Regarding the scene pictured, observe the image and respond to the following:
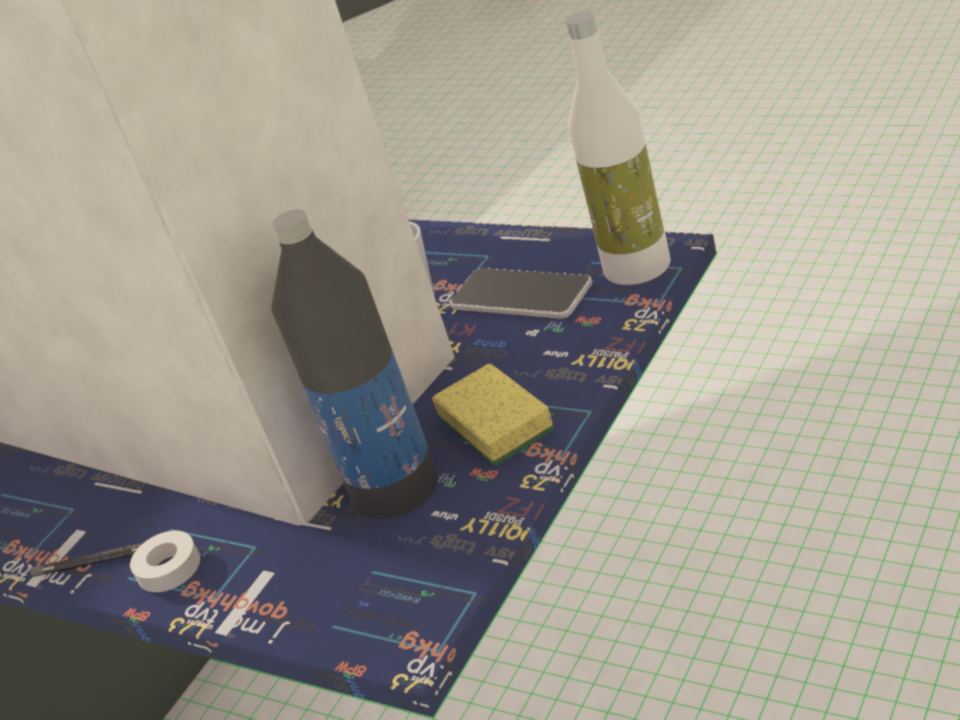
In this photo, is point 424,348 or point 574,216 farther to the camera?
point 574,216

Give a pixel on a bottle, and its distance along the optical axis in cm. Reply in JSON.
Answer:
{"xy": [349, 373], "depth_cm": 121.9}

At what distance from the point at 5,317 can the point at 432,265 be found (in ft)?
1.663

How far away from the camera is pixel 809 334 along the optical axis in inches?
104.43

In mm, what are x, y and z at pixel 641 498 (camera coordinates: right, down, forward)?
(281, 241, 2407)

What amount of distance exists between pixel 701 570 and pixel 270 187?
1239 millimetres

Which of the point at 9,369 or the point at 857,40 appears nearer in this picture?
the point at 9,369

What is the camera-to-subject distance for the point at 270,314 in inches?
49.58

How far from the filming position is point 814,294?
2751 millimetres

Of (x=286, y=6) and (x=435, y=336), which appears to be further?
(x=435, y=336)

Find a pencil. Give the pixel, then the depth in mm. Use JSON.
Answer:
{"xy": [84, 560], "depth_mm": 1373}

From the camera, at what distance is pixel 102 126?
1.106m

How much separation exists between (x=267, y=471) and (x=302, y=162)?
0.292 meters

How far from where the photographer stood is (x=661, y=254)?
1.521 meters

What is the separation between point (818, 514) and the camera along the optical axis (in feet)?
7.436

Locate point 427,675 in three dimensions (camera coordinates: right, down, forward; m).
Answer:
(-0.043, 0.261, 1.144)

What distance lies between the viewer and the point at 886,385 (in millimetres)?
2477

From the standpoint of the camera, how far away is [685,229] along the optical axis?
3.067 m

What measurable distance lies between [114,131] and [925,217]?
214.2 cm
